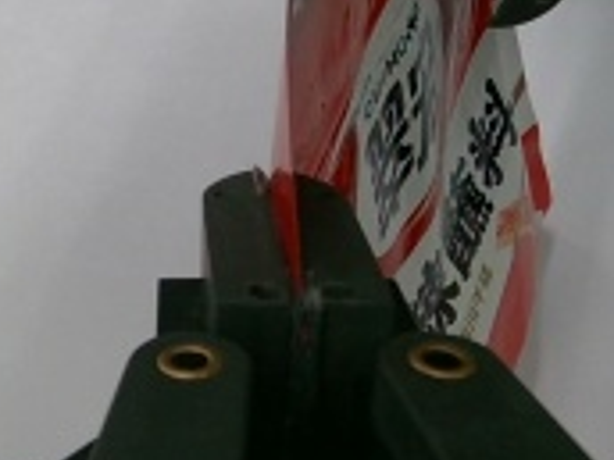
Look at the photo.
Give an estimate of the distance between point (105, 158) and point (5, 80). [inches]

The distance is about 3.5 in.

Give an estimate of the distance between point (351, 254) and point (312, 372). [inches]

The distance is about 0.6 in.

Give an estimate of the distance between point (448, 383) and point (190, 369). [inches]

The distance is about 0.9 in.

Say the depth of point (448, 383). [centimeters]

Depth: 7.3 cm.

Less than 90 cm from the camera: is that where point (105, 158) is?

yes

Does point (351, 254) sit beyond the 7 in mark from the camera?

no

